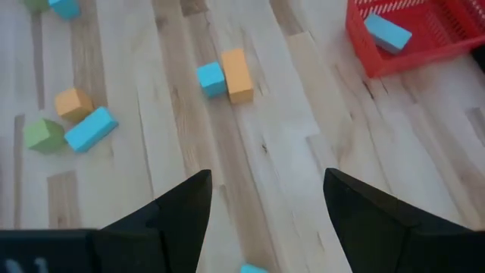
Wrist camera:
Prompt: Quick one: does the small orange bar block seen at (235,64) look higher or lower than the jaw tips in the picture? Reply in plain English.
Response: The small orange bar block seen at (235,64) is higher in the picture.

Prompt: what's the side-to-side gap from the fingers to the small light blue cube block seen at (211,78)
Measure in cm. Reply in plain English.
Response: For the fingers to line up with the small light blue cube block seen at (211,78), the hand should shift 5 cm left.

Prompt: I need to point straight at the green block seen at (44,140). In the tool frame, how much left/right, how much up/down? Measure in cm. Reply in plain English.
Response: Aligning the claw with the green block seen at (44,140) in the gripper's frame takes 26 cm left and 5 cm down.

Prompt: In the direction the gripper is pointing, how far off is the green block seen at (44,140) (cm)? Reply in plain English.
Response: The fingertips would draw level with the green block seen at (44,140) after a forward move of 18 cm.

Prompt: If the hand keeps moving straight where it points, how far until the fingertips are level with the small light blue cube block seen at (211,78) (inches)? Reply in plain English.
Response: The small light blue cube block seen at (211,78) lies ahead of the gripper tips, along the gripper axis, by 9 in.

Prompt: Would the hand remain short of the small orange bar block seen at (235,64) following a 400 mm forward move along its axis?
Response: No.

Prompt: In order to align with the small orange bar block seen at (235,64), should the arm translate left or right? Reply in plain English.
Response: Measured against the claw, the small orange bar block seen at (235,64) lies left.

